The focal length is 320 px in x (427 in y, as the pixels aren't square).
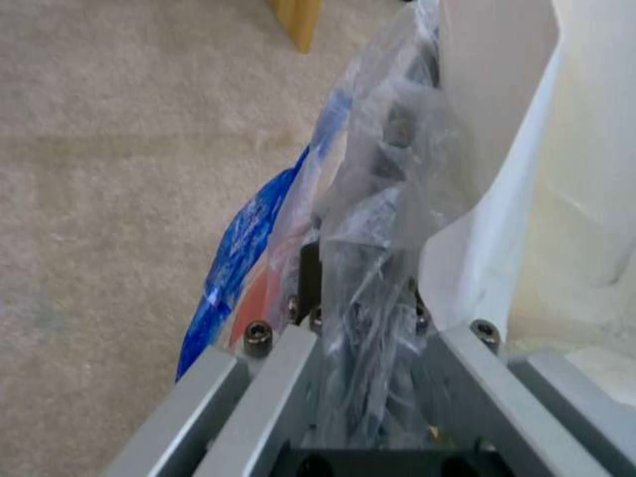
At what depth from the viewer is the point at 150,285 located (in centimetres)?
41.2

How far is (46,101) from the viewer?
1.642 ft

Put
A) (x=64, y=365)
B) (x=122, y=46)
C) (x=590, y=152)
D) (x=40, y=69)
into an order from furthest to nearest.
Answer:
(x=122, y=46) > (x=40, y=69) > (x=64, y=365) > (x=590, y=152)

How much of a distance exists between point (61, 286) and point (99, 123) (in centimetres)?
23.5

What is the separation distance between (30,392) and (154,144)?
31.5 cm

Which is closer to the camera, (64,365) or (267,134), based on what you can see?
(64,365)

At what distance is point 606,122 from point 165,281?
17.23 inches

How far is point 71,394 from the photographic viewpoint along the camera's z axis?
32.7 cm

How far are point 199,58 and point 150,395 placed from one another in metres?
0.553

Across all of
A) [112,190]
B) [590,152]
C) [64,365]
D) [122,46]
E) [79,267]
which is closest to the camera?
[590,152]

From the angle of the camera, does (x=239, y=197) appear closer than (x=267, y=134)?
Yes

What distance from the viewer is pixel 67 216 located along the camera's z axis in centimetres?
41.9

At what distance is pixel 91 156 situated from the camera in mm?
479

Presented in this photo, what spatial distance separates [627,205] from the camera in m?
0.157

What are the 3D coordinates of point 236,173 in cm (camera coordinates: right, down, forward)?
(-13.8, -8.2, 56.5)

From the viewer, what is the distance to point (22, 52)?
53.4 cm

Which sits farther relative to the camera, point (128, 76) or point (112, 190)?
point (128, 76)

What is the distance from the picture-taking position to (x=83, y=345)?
1.156 feet

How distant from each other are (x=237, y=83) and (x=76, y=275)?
44.1 cm

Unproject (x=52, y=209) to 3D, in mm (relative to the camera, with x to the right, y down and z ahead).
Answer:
(-342, -26, 417)

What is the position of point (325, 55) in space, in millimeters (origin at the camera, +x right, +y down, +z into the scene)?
(28, -388, 927)

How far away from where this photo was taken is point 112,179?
471mm
